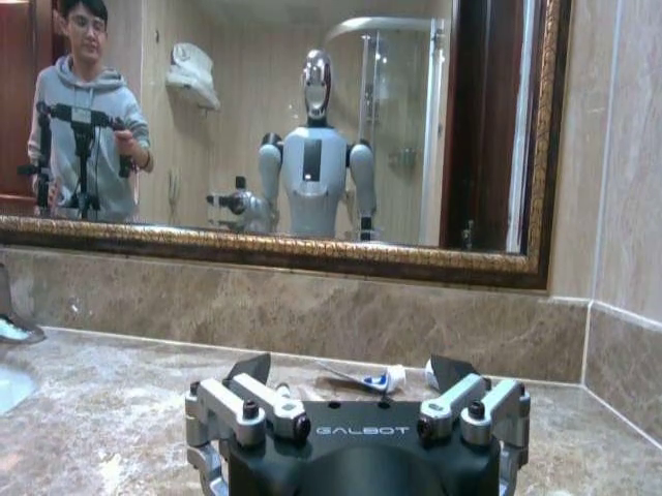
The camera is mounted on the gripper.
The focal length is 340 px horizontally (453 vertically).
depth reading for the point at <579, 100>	0.6 metres.
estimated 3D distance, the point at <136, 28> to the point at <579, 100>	2.1 metres.
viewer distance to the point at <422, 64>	2.1 metres.
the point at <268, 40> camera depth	2.4 metres.
